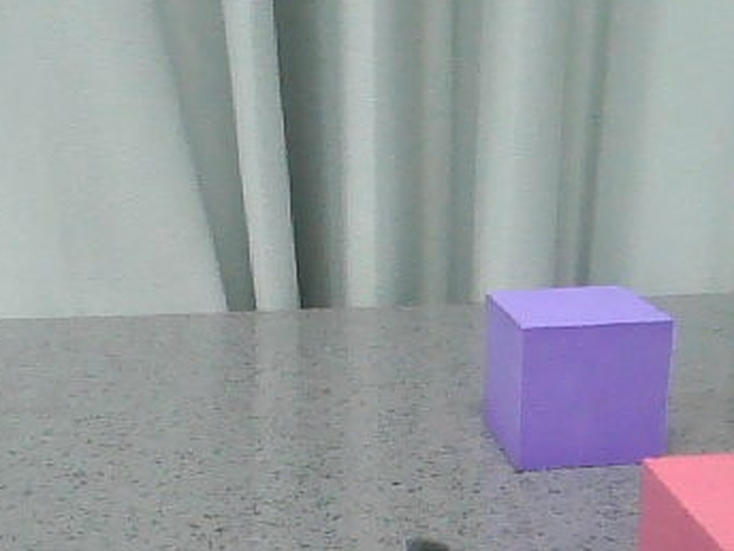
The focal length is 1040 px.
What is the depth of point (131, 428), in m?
0.46
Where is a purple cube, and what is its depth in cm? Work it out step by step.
Location: (577, 357)
Opposite edges: (485, 378), (668, 378)
Span in the image = 668 - 485 = 183 px
Physical span: about 7.7 cm
Distance = focal length * physical span / span in the image = 1040 * 7.7 / 183 = 43.8 cm
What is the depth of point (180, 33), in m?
0.62
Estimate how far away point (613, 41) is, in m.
0.66
